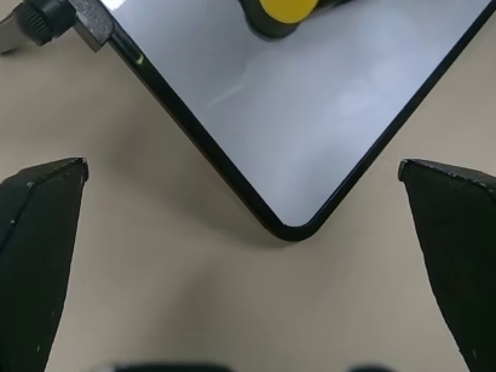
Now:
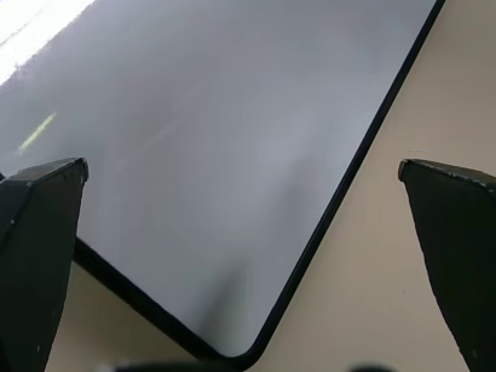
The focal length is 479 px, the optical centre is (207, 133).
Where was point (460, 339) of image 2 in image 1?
on the gripper
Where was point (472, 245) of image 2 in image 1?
on the gripper
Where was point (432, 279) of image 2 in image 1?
on the gripper
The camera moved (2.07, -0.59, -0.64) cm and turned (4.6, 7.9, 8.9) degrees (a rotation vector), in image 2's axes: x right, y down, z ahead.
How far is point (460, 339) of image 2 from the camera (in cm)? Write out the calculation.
Same point in image 1: it moves with the camera, so can't triangulate
Depth ~ 8.2 cm
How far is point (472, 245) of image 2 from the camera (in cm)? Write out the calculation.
Same point in image 1: it moves with the camera, so can't triangulate
Depth ~ 7.8 cm
